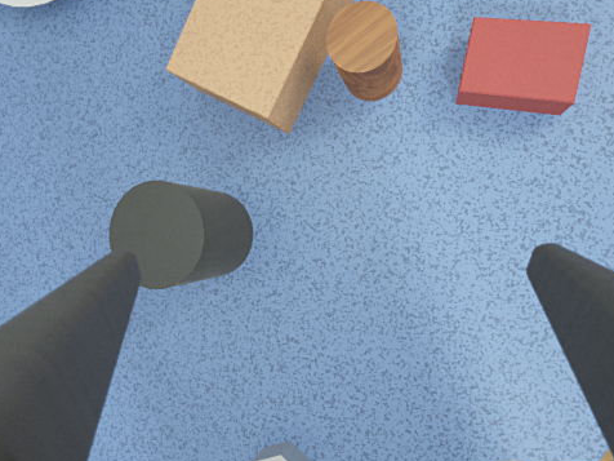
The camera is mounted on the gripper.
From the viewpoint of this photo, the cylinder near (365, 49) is 232 mm away.
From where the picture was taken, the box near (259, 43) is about 258 mm away.
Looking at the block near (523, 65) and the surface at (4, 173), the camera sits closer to the block near (523, 65).
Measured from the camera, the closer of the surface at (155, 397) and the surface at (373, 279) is the surface at (373, 279).
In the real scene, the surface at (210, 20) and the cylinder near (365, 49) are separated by 103 mm, point to point.
